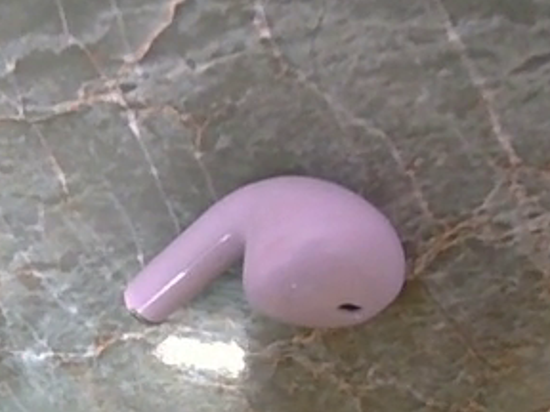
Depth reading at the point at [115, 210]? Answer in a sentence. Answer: The camera is 8.9 cm from the point at [115, 210].
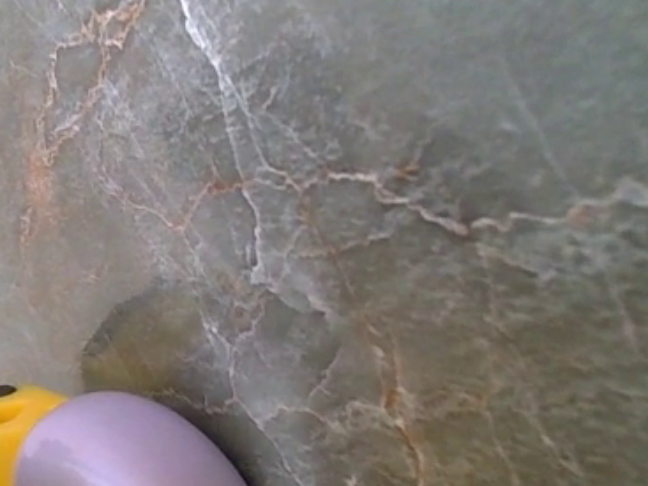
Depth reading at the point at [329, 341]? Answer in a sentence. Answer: The camera is 8.3 cm from the point at [329, 341].
